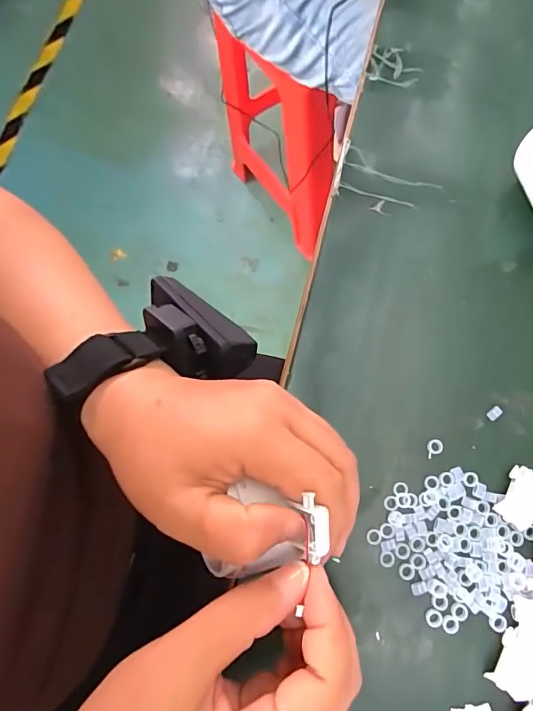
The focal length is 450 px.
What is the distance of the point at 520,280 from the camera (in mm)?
289

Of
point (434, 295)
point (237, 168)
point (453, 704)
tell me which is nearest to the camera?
point (453, 704)

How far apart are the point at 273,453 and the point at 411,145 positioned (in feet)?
0.851

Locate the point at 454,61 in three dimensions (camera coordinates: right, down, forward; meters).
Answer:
(0.153, -0.228, 0.352)

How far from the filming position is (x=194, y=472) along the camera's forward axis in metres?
0.193

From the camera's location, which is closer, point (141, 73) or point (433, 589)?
point (433, 589)

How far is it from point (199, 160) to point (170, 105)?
266 mm

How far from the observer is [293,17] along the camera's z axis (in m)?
0.639

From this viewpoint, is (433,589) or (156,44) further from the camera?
(156,44)

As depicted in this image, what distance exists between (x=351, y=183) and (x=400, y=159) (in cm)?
4.1

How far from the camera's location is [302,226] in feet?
3.542

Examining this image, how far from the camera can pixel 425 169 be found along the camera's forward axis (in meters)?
0.319

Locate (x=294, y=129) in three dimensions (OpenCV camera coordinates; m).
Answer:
(0.068, -0.395, 0.850)

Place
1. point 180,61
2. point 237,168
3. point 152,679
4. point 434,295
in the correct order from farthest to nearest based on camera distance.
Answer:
point 180,61, point 237,168, point 434,295, point 152,679

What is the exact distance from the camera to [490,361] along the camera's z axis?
273 millimetres

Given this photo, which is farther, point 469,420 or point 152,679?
point 469,420

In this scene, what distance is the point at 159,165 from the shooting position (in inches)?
53.06

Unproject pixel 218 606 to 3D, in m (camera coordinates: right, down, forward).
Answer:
(-0.016, 0.099, 0.177)

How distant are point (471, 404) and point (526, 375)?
4.3 centimetres

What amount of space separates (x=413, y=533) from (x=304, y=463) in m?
0.102

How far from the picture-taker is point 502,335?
0.278m

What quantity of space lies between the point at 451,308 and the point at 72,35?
1.581m

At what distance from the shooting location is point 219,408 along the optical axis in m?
0.207
